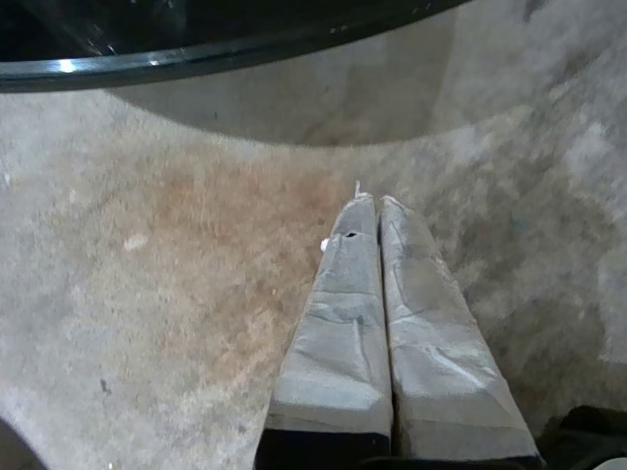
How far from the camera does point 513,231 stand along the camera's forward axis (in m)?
0.633

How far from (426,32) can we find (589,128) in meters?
0.244

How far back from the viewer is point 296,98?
64.5cm

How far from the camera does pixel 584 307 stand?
0.624 metres

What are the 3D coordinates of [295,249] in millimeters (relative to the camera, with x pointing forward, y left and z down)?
(622, 22, 18)

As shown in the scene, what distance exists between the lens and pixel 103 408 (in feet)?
1.942

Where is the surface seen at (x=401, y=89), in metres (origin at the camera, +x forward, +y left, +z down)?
(0.652, -0.111, -0.184)

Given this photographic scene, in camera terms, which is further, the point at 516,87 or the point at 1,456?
the point at 516,87

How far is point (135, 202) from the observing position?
0.624 m

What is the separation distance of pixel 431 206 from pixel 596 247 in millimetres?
215

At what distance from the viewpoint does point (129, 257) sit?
0.615 meters

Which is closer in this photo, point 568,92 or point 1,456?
point 1,456

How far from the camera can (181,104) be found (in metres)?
0.640

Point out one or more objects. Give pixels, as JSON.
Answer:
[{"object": "black round table", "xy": [56, 70]}]

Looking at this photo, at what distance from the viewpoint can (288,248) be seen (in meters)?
0.622

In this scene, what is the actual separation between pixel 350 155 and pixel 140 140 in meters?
0.256

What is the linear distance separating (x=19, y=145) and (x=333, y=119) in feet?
1.246

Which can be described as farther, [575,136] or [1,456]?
[575,136]
